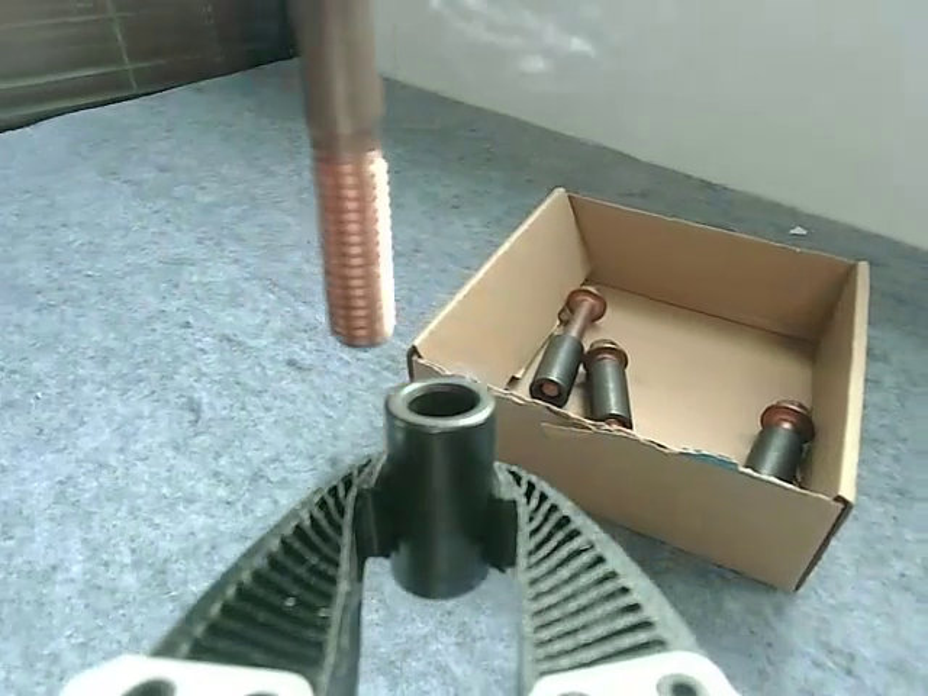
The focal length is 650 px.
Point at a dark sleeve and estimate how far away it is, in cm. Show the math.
Location: (438, 486)
Endpoints: (435, 376), (435, 599)
Size in the image = 599 - 376 = 223 px
True size: about 3.8 cm
Depth = focal length * true size / size in the image = 650 * 3.8 / 223 = 11.1 cm
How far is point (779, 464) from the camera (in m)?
0.247
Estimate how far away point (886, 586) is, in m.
0.226
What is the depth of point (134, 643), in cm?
20.9
